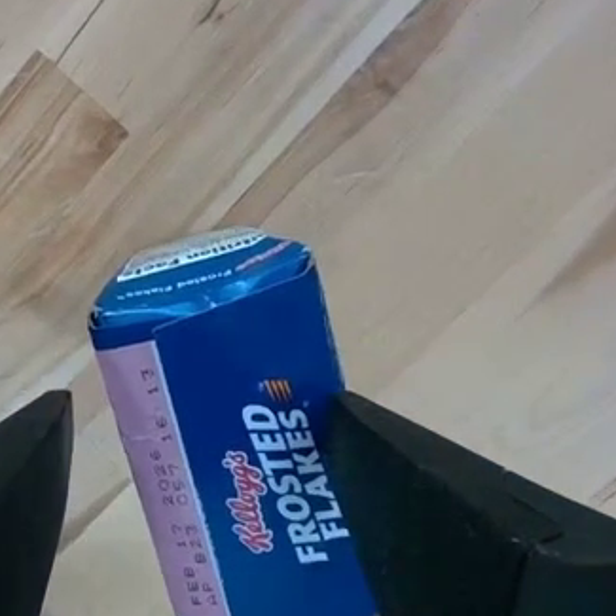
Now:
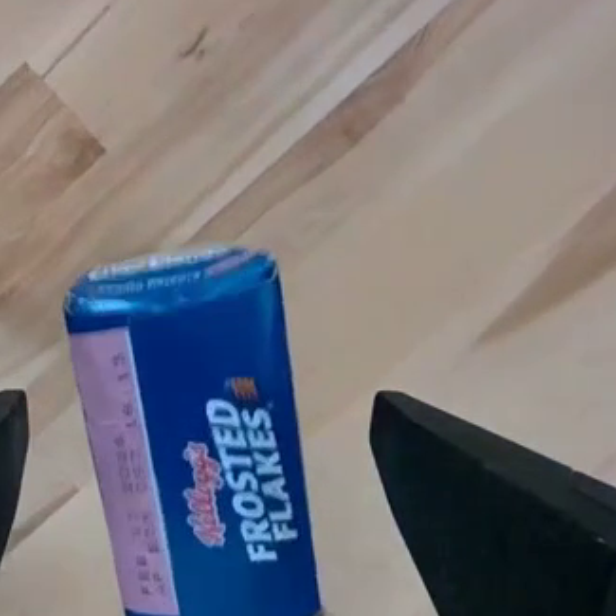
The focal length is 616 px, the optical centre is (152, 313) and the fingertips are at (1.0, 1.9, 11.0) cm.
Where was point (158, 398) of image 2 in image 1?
[192, 407]
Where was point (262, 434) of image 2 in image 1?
[300, 435]
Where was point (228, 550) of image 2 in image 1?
[277, 555]
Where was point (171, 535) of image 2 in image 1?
[217, 545]
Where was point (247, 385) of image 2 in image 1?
[282, 386]
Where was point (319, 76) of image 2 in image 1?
[348, 27]
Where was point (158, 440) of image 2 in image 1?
[195, 451]
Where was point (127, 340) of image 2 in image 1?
[155, 351]
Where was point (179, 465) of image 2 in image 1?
[219, 474]
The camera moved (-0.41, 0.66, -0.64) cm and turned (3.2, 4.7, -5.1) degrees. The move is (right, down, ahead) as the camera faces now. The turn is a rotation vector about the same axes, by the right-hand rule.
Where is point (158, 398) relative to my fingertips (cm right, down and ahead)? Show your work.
Match in image 1: (192, 407)
Lens distortion: small
Corrected for the turn = (192, 407) rotated by (-3.2, -4.7, 5.1) degrees = (131, 443)
Disparity in y = 443 - 398 = 45 px
Pixels from centre = 443 - 313 = 130 px
Depth = (focal length * move down - pixels from centre * move ahead) / disparity = (616 * 0.66 - 130 * (-0.64)) / 45 = (406.56 - (-83.2)) / 45 = 489.76 / 45 = 10.9 cm
Right of the camera = (x - centre x) * depth / focal length = (158 - 152) * 10.9 / 616 = 0.1 cm
Down from the camera = (y - centre y) * depth / focal length = (398 - 313) * 10.9 / 616 = 1.5 cm
Offset = (right, down, depth) - fingertips = (0.1, 1.5, 10.9) - (1.0, 1.9, 11.0) = (-0.9, -0.4, -0.1) cm
Between the fingers? yes
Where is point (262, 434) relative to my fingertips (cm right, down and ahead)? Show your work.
Match in image 1: (300, 435)
Lens distortion: small
Corrected for the turn = (300, 435) rotated by (-3.2, -4.7, 5.1) degrees = (236, 479)
Disparity in y = 479 - 434 = 45 px
Pixels from centre = 479 - 313 = 166 px
Depth = (focal length * move down - pixels from centre * move ahead) / disparity = (616 * 0.66 - 166 * (-0.64)) / 45 = (406.56 - (-106.24)) / 45 = 512.8 / 45 = 11.4 cm
Right of the camera = (x - centre x) * depth / focal length = (262 - 152) * 11.4 / 616 = 2.0 cm
Down from the camera = (y - centre y) * depth / focal length = (434 - 313) * 11.4 / 616 = 2.2 cm
Offset = (right, down, depth) - fingertips = (2.0, 2.2, 11.4) - (1.0, 1.9, 11.0) = (1.0, 0.3, 0.4) cm
Between the fingers? yes
